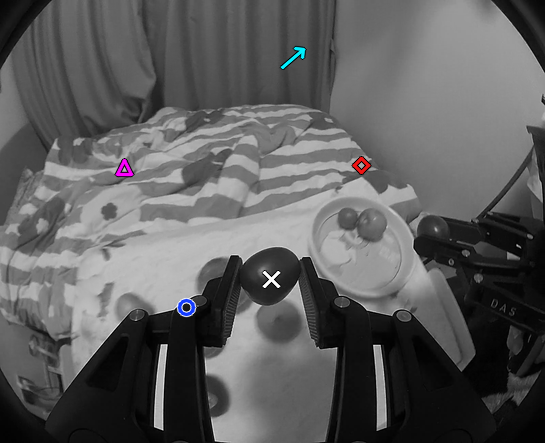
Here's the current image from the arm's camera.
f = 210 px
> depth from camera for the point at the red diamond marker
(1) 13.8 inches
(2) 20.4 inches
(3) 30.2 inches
3
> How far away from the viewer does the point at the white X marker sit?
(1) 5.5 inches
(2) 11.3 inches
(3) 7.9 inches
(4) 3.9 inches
4
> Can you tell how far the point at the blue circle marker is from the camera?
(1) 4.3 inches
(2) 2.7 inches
2
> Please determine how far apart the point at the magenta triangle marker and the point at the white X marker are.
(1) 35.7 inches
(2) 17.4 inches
1
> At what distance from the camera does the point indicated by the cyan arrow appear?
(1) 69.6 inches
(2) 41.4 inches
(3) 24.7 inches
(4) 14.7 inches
2
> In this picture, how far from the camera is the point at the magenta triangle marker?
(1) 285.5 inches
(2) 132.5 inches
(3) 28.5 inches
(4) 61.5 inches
3
